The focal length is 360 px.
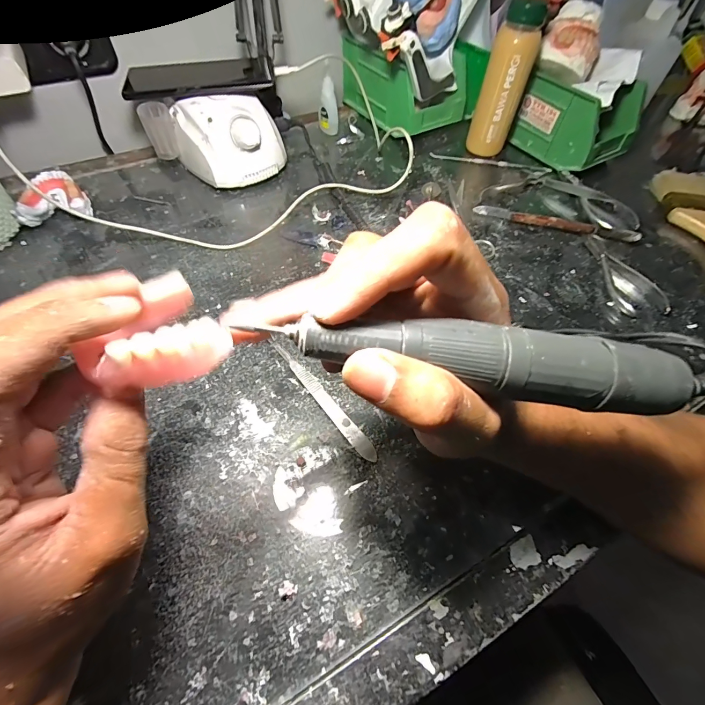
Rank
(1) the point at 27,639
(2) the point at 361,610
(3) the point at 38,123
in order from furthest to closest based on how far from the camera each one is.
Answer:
(3) the point at 38,123, (2) the point at 361,610, (1) the point at 27,639

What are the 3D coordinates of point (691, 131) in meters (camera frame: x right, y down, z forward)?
(0.544, -0.355, 0.580)

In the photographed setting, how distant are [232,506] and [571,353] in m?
0.215

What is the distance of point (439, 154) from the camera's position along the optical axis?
497mm

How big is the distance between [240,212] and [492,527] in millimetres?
394

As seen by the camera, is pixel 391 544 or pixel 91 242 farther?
pixel 91 242

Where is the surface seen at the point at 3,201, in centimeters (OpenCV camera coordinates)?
(-34.1, -14.7, 35.3)

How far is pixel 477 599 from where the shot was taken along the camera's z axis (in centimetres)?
21.5

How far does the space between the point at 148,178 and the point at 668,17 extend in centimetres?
73.0

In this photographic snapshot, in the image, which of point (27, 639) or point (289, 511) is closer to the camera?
point (27, 639)

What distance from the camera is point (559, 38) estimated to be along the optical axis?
0.429 meters

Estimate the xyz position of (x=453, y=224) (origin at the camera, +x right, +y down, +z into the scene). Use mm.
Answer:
(31, -40, 113)

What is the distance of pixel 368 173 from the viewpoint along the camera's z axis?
1.519 feet

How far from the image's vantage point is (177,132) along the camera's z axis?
411mm

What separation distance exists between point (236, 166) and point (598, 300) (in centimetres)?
40.9

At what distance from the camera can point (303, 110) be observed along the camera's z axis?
0.551 m

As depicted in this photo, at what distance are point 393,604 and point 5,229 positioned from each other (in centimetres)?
47.6

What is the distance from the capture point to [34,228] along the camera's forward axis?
1.244 ft

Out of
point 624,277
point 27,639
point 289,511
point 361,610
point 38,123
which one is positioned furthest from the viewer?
point 38,123

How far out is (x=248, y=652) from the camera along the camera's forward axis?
0.195 metres

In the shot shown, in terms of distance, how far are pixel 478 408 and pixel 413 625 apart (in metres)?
0.160

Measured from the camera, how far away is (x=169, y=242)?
37.6 centimetres

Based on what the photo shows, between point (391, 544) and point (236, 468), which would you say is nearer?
point (391, 544)
